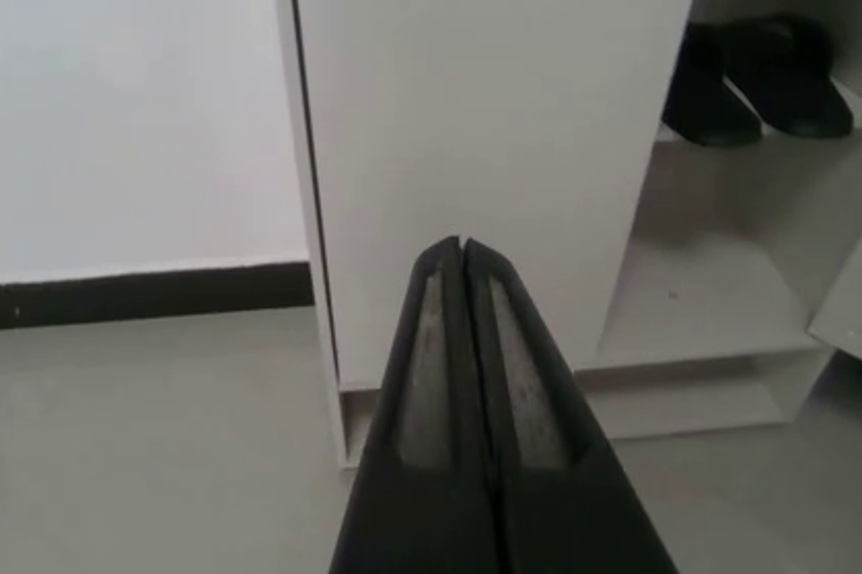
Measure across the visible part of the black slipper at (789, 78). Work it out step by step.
Physical span ≈ 8.0 cm
Edges: (743, 92), (830, 67)
Span in the image = sqrt((830 - 743)^2 + (92 - 67)^2) = 91 px
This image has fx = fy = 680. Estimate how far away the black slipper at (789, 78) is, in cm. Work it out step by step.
Distance from the camera = focal length * physical span / span in the image = 680 * 8.0 / 91 = 59.8 cm
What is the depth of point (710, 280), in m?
0.696
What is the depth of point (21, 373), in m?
0.767
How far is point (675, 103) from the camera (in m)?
0.542
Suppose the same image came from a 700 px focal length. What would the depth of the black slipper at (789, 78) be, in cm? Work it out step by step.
Distance from the camera = focal length * physical span / span in the image = 700 * 8.0 / 91 = 61.5 cm
